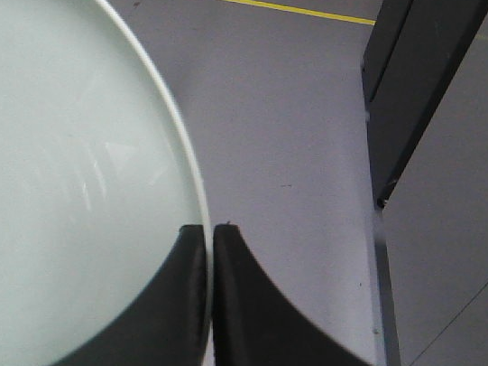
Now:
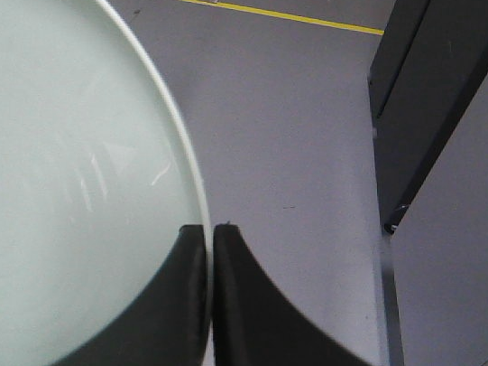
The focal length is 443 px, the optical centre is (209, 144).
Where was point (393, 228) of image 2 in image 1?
[384, 202]
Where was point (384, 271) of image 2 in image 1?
[377, 242]
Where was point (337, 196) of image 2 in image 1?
[332, 175]
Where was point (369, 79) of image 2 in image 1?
[362, 66]
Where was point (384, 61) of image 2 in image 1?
[376, 48]
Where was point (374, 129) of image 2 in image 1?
[367, 113]
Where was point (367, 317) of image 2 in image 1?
[360, 284]
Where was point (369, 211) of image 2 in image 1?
[362, 189]
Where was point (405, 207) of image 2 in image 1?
[395, 182]
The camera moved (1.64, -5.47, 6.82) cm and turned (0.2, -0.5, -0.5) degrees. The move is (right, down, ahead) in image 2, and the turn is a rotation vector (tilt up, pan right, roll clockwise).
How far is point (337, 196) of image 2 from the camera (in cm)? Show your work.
Match in image 1: (332, 175)
Lens distortion: small
With the camera's turn undone = (332, 175) rotated by (-0.2, 0.5, 0.5) degrees = (336, 178)
Disparity in y = 178 − 196 = -18 px
Pixels from centre = 178 − 144 = 34 px
Depth = (focal length × move down − pixels from centre × move ahead) / disparity = (443 × (-5.47) − 34 × 6.82) / (-18) = (-2423.21 − 231.88) / (-18) = -2655.09 / (-18) = 147.5 cm
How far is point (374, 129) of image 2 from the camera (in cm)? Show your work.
Match in image 1: (367, 113)
Lens distortion: small
With the camera's turn undone = (367, 113) rotated by (-0.2, 0.5, 0.5) degrees = (372, 116)
Disparity in y = 116 − 129 = -13 px
Pixels from centre = 116 − 144 = -28 px
Depth = (focal length × move down − pixels from centre × move ahead) / disparity = (443 × (-5.47) − (-28) × 6.82) / (-13) = (-2423.21 − (-190.96)) / (-13) = -2232.25 / (-13) = 171.7 cm
